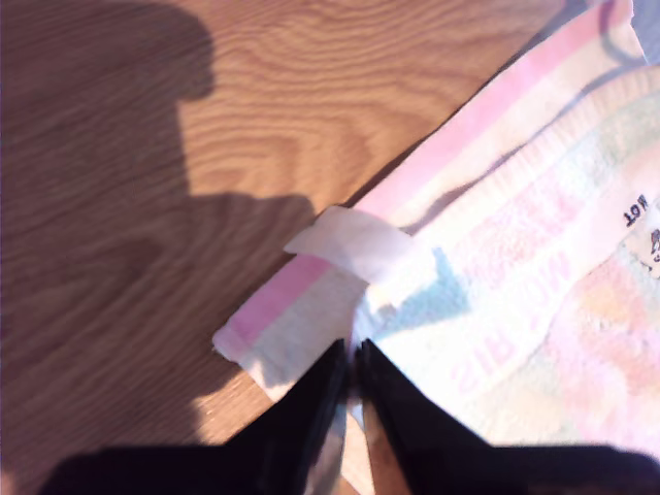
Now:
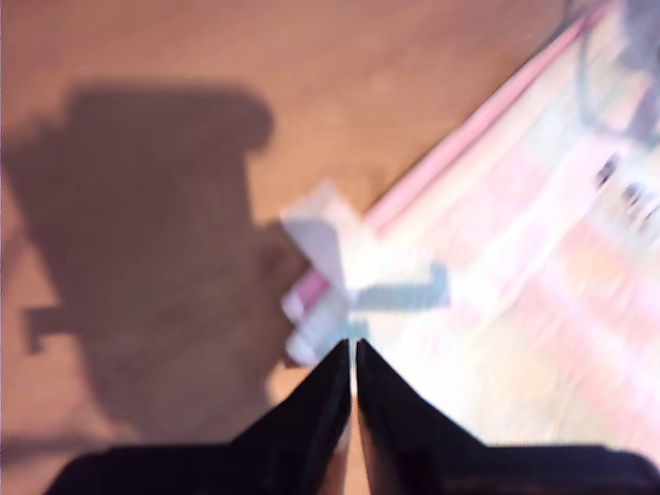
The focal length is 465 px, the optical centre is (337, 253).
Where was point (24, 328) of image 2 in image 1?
out of view
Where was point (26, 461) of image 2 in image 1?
out of view
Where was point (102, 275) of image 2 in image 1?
out of view
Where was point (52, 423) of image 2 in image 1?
out of view
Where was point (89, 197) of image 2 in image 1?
out of view
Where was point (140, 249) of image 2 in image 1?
out of view
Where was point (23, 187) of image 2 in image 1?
out of view
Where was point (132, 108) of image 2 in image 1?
out of view
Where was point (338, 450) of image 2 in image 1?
on the gripper
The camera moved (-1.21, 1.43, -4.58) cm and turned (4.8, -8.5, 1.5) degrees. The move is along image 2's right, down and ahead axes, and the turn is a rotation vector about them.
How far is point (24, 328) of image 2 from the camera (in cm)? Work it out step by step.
Match in image 1: out of view, so can't triangulate
Depth ≈ 19.4 cm
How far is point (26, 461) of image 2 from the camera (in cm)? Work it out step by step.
Match in image 1: out of view, so can't triangulate
Depth ≈ 19.0 cm
